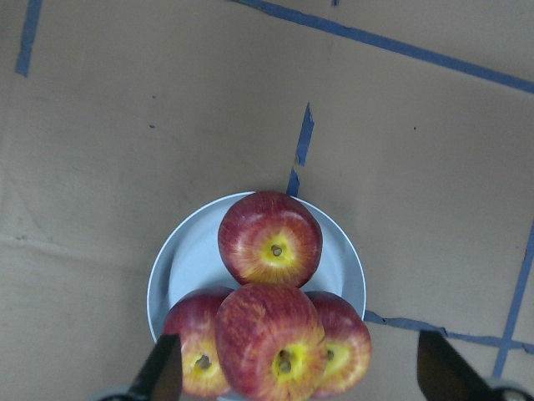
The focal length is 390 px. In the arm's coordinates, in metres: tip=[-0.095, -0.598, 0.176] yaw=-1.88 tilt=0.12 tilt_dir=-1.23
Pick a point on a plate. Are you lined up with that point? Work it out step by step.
Plate: pixel (188, 265)
Going straight down, the gripper lands at: (280, 300)
Error right in the picture ≈ -0.065 m
Error up in the picture ≈ 0.001 m
Picture right, in the arm's axes = (cos(yaw), sin(yaw)) = (cos(-1.88), sin(-1.88)) = (-0.304, -0.953)
Picture up, in the arm's axes = (-sin(yaw), cos(yaw)) = (0.953, -0.304)
Move = error right * picture right + error up * picture up = -0.065 * (-0.304, -0.953) + 0.001 * (0.953, -0.304) = (0.021, 0.062) m
Target = tip + move = (-0.095, -0.598) + (0.021, 0.062) = (-0.074, -0.536) m
Distance to move = sqrt(0.021^2 + 0.062^2) = 0.065 m
Lined up (within 0.02 m)? 0.065 >= 0.02, so no
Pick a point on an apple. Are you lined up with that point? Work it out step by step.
Apple: pixel (269, 332)
Going straight down, the gripper lands at: (280, 300)
Error right in the picture ≈ -0.007 m
Error up in the picture ≈ -0.014 m
Picture right, in the arm's axes = (cos(yaw), sin(yaw)) = (cos(-1.88), sin(-1.88)) = (-0.304, -0.953)
Picture up, in the arm's axes = (-sin(yaw), cos(yaw)) = (0.953, -0.304)
Move = error right * picture right + error up * picture up = -0.007 * (-0.304, -0.953) + (-0.014) * (0.953, -0.304) = (-0.011, 0.011) m
Target = tip + move = (-0.095, -0.598) + (-0.011, 0.011) = (-0.106, -0.587) m
Distance to move = sqrt((-0.011)^2 + 0.011^2) = 0.016 m
Lined up (within 0.02 m)? 0.016 < 0.02, so yes
